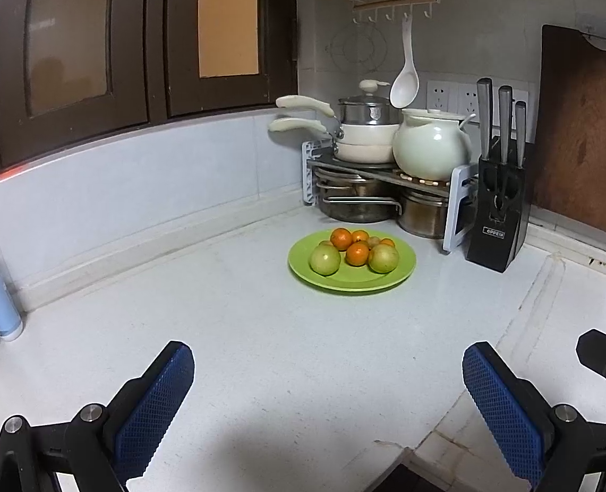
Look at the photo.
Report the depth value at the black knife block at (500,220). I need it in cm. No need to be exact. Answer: Depth: 50 cm.
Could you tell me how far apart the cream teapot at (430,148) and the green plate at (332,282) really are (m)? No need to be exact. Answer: They're about 0.29 m apart.
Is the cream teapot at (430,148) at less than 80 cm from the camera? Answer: yes
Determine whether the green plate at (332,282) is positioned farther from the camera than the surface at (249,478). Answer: yes
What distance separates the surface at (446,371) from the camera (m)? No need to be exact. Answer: Roughly 0.34 m from the viewpoint.
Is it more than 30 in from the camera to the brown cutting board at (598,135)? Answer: no
